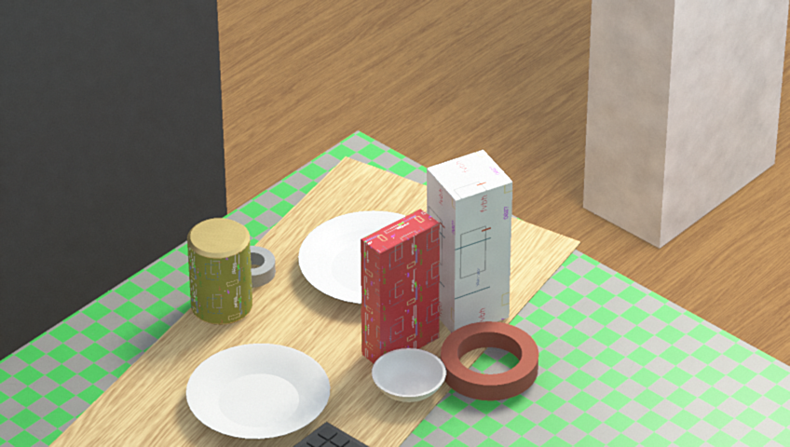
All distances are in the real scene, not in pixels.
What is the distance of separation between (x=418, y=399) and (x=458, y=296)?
14.8cm

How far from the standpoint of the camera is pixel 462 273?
11.862ft

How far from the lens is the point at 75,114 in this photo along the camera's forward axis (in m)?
3.980

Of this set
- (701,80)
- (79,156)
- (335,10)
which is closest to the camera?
(79,156)

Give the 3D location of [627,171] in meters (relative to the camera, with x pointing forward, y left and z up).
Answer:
(5.006, -0.376, 0.084)

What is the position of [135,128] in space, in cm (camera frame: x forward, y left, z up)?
(408.5, 34.3, 12.6)

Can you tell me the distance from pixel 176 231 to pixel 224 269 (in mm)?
628

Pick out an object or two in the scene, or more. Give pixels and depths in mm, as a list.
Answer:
- box (400,286): 3569 mm

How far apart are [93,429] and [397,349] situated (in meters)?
0.368

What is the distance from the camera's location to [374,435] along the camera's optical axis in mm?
3534

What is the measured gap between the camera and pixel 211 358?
11.843ft

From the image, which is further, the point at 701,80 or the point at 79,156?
the point at 701,80

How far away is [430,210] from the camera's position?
11.872ft

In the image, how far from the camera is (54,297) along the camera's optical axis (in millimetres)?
4109

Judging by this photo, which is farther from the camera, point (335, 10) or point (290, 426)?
point (335, 10)

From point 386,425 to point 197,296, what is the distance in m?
0.293

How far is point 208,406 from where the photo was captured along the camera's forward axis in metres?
3.558

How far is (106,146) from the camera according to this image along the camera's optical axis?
4.056 m
